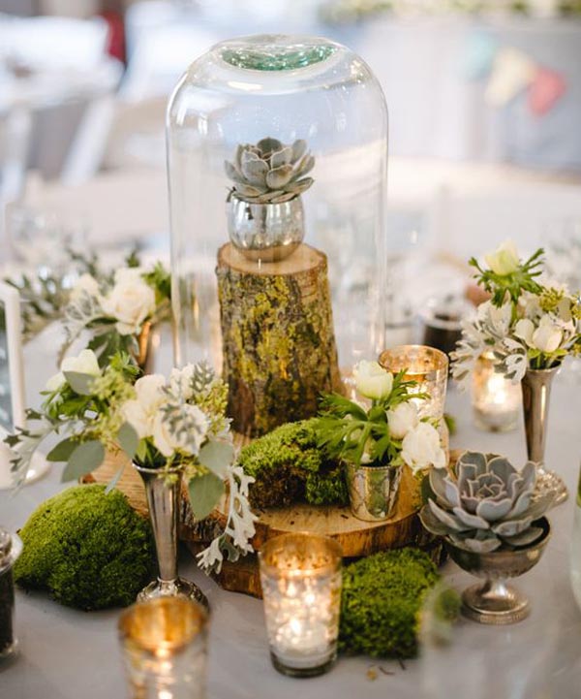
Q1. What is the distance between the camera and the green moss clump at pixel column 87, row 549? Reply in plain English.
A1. The green moss clump at pixel column 87, row 549 appears at a camera distance of 1.33 m.

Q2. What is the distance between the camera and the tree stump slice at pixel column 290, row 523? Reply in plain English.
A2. The tree stump slice at pixel column 290, row 523 appears at a camera distance of 1.34 m.

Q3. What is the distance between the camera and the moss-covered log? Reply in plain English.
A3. The moss-covered log appears at a camera distance of 1.50 m.

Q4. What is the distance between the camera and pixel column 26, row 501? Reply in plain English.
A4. Pixel column 26, row 501 appears at a camera distance of 1.50 m.

